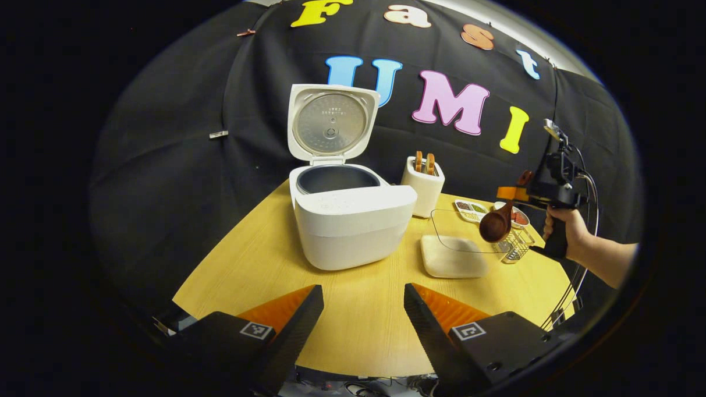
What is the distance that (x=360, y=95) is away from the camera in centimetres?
41.6

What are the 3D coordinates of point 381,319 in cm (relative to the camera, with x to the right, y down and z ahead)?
(4.9, 24.8, 26.8)

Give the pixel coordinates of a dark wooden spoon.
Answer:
(496, 224)

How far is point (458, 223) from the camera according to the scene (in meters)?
0.577

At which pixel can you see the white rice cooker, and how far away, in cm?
(351,223), 29.5 cm

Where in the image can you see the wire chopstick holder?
(514, 247)

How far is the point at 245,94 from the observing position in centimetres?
63.1

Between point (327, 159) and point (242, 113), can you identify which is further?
point (242, 113)

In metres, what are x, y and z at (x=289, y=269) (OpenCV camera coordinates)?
(-0.138, 0.171, 0.358)

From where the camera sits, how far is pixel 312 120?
1.442ft

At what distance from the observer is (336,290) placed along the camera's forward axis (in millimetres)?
324

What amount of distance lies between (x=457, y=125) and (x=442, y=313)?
2.777 feet

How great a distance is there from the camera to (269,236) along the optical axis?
44.3 centimetres

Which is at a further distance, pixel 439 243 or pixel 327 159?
pixel 327 159

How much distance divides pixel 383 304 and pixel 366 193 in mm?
243

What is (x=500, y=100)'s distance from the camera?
1.813 feet

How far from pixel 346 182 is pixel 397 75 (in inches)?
22.94

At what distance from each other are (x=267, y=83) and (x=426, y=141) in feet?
2.569

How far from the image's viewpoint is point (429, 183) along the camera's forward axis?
519mm

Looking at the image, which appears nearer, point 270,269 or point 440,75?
point 270,269

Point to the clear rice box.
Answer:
(454, 255)
